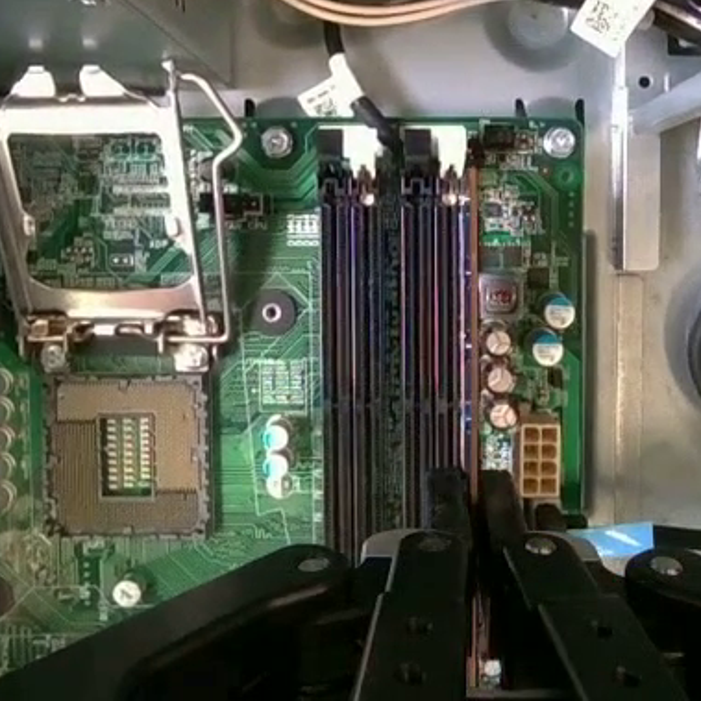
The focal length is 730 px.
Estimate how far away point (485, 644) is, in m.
0.125
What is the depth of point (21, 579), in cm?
19.0
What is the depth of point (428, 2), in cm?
19.0
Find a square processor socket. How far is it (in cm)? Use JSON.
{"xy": [126, 441], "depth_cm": 18.8}
